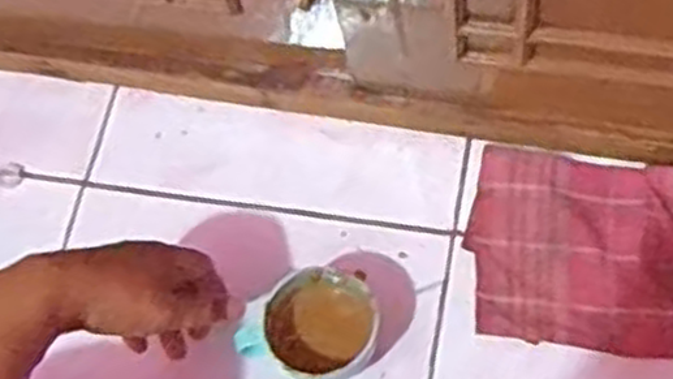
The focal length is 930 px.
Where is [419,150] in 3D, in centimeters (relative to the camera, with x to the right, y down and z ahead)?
(7.0, -3.2, 77.8)

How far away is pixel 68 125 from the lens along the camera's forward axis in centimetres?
84.7

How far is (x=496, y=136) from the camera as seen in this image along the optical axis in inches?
29.94

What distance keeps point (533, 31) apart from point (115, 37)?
37.4 cm

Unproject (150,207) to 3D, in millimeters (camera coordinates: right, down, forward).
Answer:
(-152, 17, 807)

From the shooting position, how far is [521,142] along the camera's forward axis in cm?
76.3

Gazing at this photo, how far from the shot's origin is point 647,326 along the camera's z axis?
0.68 meters

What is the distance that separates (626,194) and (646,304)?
0.09m

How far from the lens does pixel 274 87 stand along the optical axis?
0.81 meters

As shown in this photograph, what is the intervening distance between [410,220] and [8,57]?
1.227 feet

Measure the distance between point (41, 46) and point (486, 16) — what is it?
41.1 cm

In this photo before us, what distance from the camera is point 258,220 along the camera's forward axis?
2.569 feet

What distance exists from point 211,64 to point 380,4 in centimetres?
17.2

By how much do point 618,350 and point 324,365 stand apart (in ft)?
0.73

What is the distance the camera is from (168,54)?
82.3 centimetres

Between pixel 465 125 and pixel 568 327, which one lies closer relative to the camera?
pixel 568 327

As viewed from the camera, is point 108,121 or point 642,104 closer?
point 642,104

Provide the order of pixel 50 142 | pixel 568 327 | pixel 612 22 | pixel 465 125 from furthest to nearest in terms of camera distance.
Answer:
pixel 50 142 → pixel 465 125 → pixel 568 327 → pixel 612 22

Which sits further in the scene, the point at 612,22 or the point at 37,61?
the point at 37,61

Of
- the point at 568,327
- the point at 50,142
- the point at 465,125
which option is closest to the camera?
the point at 568,327

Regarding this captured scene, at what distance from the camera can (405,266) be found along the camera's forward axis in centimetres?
73.9

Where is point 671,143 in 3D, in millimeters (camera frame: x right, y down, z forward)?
(270, -38, 731)

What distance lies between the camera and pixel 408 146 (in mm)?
784
